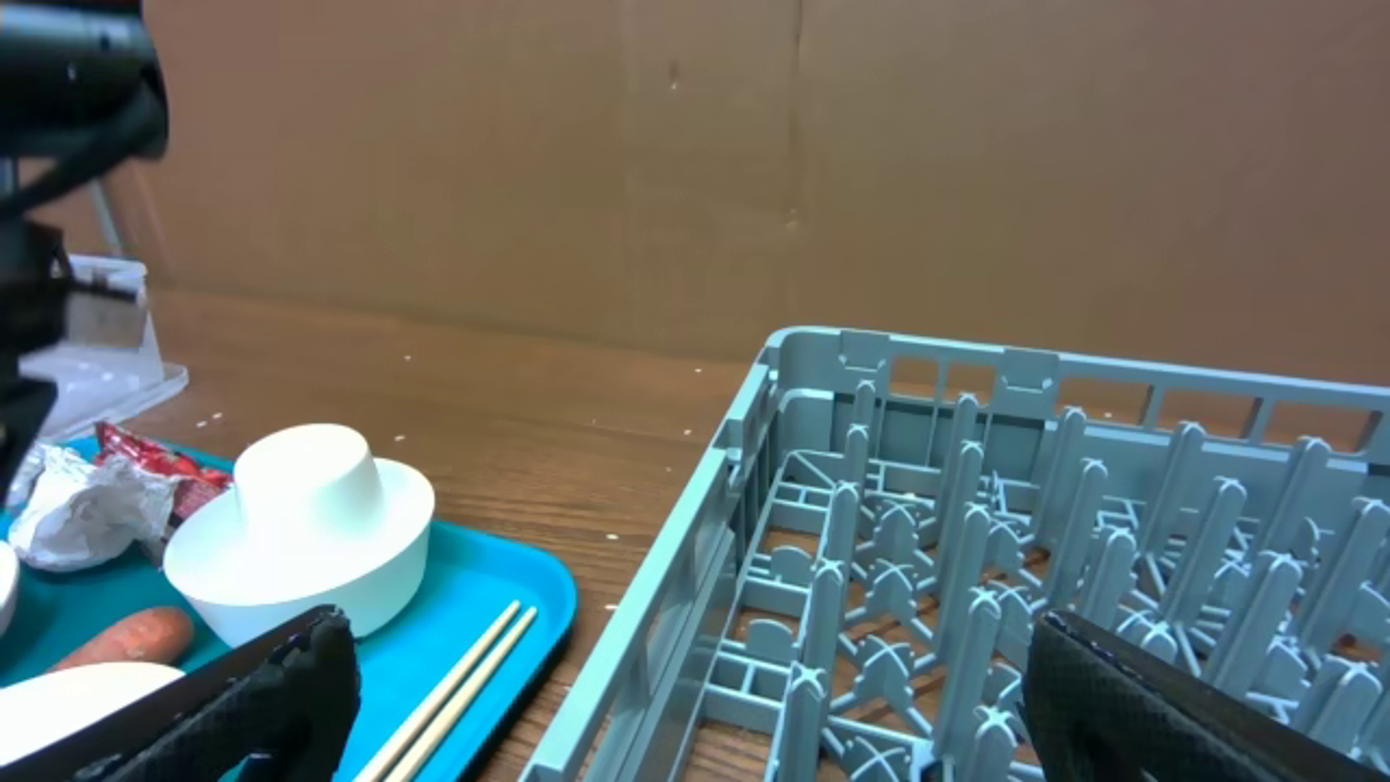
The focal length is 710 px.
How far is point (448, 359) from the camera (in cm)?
65.5
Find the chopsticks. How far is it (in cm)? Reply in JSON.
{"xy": [470, 674], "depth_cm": 31.9}
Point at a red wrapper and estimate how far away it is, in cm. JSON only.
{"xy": [150, 461], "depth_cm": 42.2}
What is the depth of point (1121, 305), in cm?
52.7
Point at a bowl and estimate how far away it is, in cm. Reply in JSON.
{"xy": [305, 541], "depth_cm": 31.9}
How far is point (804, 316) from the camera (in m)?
0.611
